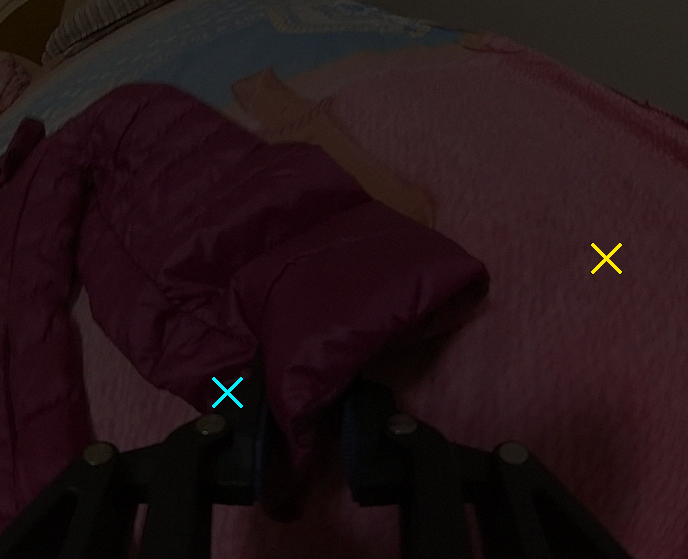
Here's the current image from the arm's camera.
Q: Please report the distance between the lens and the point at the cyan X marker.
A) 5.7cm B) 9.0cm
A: B) 9.0cm
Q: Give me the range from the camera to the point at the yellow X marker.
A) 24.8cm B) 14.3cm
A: B) 14.3cm
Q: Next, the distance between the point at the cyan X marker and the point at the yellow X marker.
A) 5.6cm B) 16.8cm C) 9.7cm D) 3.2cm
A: B) 16.8cm
